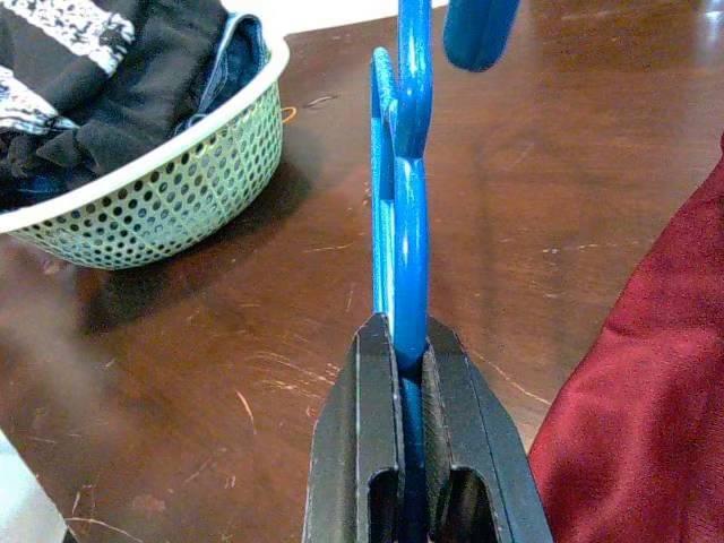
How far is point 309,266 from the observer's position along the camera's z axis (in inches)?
11.01

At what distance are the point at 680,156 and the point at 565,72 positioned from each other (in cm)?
13.8

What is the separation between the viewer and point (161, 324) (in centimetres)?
28.6

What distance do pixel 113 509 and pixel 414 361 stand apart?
0.632ft

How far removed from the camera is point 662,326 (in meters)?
0.162

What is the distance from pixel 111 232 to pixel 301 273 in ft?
0.411

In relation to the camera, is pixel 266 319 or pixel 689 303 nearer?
pixel 689 303

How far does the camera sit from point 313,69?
0.577 metres

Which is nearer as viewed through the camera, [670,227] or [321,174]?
[670,227]

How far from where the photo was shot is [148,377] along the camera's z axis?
0.840ft

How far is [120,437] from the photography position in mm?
231

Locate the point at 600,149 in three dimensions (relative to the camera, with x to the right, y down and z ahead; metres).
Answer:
(0.136, -0.066, 0.259)

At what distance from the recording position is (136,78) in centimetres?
27.7

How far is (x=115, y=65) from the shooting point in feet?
0.865

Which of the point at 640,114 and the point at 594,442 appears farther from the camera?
the point at 640,114

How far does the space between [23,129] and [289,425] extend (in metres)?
0.226

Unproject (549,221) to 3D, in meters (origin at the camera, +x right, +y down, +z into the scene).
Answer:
(0.097, -0.023, 0.235)
